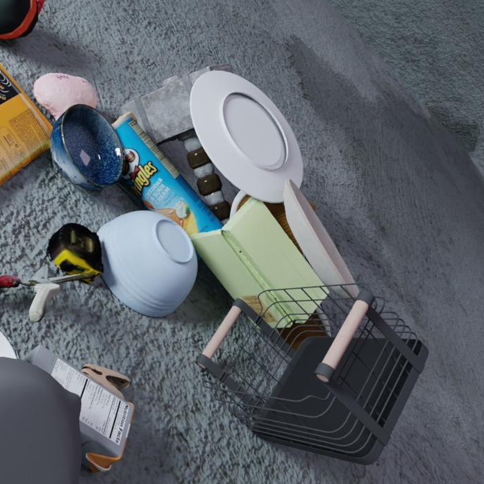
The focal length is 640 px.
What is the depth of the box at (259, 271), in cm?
87.9
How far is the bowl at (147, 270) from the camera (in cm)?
83.8
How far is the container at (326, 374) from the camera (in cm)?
76.7
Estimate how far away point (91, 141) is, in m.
0.82
